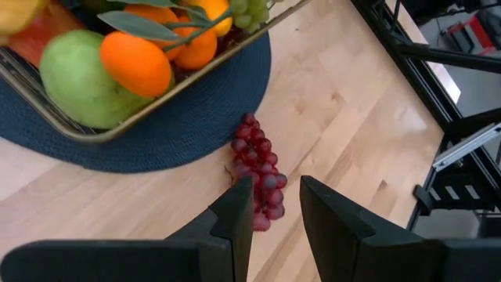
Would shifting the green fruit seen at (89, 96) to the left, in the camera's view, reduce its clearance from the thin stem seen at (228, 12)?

No.

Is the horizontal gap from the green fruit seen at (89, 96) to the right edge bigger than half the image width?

Yes.

